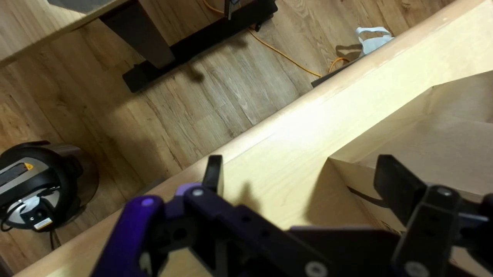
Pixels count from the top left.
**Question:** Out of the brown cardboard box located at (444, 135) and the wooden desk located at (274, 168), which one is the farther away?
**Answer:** the wooden desk

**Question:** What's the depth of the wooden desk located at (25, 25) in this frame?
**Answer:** 0.391 m

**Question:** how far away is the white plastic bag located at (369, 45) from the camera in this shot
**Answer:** 1.054 m

